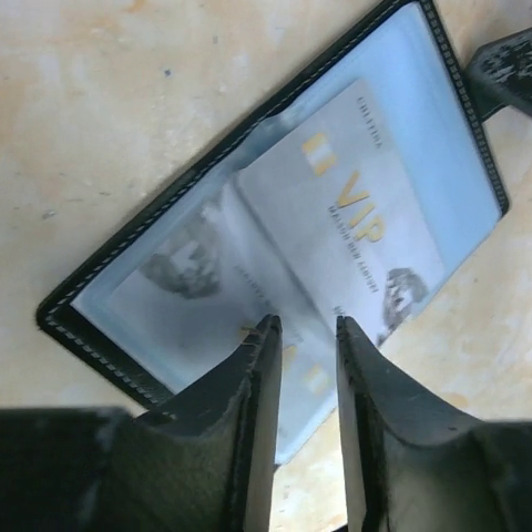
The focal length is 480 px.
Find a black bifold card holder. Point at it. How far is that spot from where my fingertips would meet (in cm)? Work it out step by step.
Where the fingertips would meet: at (307, 328), depth ≈ 14.9 cm
Black bifold card holder: at (320, 224), depth ≈ 15.4 cm
Ahead = object depth - fingertip depth = 15.4 - 14.9 = 0.5 cm
Right of the fingertips ≈ 0.4 cm
Down from the fingertips ≈ -3.3 cm
Total distance = sqrt(ahead^2 + right^2 + down^2) = sqrt(0.5^2 + 0.4^2 + (-3.3)^2) = 3.4 cm
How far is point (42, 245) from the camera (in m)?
0.123
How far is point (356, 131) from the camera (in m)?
0.154
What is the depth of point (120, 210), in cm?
13.1
